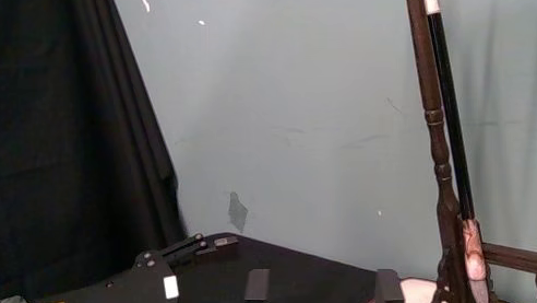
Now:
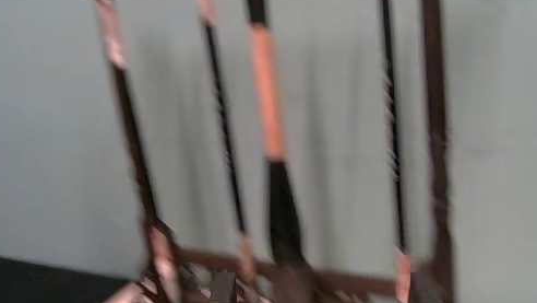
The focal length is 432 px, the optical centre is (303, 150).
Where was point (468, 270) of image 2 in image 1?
out of view
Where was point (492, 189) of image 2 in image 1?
out of view
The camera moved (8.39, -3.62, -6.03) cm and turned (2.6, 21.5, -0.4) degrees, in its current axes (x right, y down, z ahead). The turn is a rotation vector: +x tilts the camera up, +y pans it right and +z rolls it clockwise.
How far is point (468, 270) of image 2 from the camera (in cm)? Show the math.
In image 1: out of view, so can't triangulate
Depth ≈ 37.9 cm
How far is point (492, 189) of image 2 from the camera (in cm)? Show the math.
In image 1: out of view, so can't triangulate
Depth ≈ 35.5 cm
